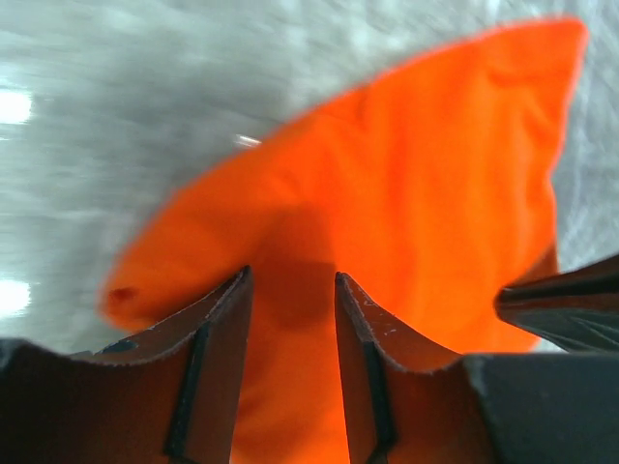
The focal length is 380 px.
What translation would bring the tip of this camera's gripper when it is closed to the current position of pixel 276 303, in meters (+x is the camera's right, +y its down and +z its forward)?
(-0.008, 0.011, 0.012)

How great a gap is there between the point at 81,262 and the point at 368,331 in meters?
0.111

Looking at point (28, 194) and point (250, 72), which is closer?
point (28, 194)

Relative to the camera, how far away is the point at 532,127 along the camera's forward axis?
0.203m

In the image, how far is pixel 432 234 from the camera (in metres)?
0.190

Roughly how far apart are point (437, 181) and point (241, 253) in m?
0.102

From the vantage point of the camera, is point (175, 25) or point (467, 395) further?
point (175, 25)

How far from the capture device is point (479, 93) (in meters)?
0.183

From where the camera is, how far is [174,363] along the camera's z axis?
0.217ft

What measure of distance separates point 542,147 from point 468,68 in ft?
0.224

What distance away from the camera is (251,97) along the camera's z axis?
0.155 metres

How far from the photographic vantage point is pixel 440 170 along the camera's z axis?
184 millimetres

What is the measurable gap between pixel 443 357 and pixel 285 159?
10.4 centimetres

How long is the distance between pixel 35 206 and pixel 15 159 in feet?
0.052

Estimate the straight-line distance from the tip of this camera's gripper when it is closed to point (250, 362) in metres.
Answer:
0.042

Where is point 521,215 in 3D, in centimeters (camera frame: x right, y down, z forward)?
(12.2, -1.1, 21.5)

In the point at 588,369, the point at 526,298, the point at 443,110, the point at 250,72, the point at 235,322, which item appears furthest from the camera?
the point at 526,298

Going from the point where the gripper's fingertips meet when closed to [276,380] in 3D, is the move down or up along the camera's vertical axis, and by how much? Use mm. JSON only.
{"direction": "down", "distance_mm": 47}

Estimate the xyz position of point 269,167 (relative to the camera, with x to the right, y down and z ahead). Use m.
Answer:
(-0.015, -0.026, 0.149)

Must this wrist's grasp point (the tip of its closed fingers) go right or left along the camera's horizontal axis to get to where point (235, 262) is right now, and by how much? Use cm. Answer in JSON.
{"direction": "left", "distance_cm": 2.3}

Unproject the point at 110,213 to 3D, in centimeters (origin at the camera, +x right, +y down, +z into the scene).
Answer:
(-7.3, -0.8, 13.9)

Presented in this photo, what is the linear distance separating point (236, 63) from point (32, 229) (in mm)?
96

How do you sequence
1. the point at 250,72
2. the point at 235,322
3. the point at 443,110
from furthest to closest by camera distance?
the point at 443,110 → the point at 250,72 → the point at 235,322

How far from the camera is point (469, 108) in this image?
0.599 feet

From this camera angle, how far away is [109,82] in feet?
0.427

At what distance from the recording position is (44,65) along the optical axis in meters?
0.120

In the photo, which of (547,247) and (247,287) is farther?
(547,247)
